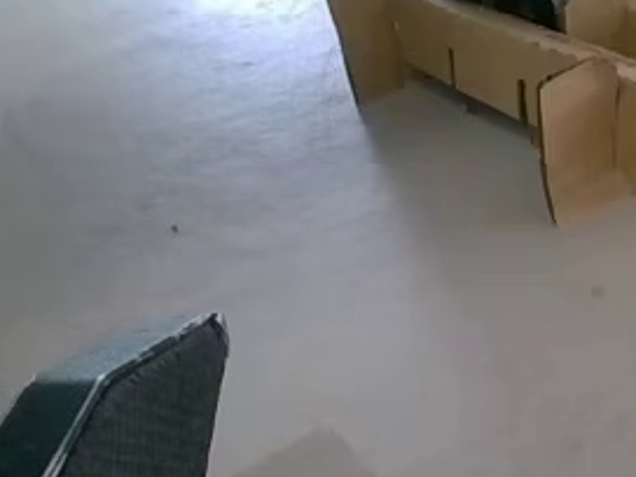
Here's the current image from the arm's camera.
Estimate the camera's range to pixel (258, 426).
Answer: ~9.6 inches.
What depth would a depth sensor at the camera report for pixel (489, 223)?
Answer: ~11.7 inches.
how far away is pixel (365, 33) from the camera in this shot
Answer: ~14.8 inches.
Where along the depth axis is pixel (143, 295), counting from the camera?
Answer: ~12.2 inches.
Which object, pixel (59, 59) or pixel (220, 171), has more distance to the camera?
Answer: Pixel (59, 59).
